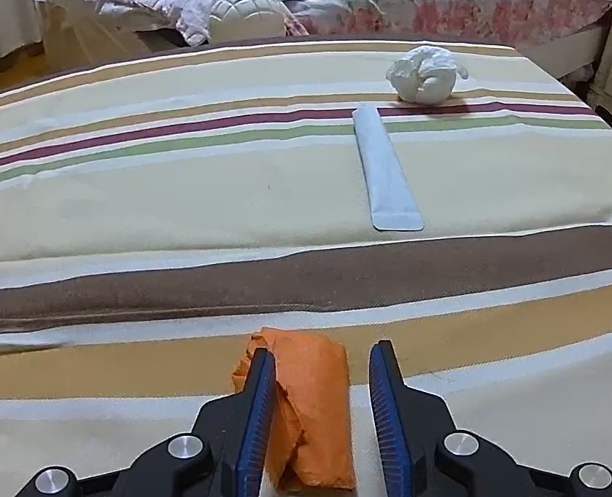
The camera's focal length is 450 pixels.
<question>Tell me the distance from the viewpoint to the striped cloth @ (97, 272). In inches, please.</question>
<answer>7.0 inches.</answer>
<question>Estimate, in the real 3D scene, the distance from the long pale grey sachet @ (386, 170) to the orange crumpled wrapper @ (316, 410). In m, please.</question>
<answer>0.131 metres.</answer>
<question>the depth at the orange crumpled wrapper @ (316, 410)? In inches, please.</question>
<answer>4.7 inches.</answer>
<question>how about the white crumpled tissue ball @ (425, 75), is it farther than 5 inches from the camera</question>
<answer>Yes.</answer>
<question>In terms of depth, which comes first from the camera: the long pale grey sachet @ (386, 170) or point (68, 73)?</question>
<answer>The long pale grey sachet @ (386, 170).</answer>
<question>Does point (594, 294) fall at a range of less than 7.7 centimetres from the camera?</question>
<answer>No.</answer>
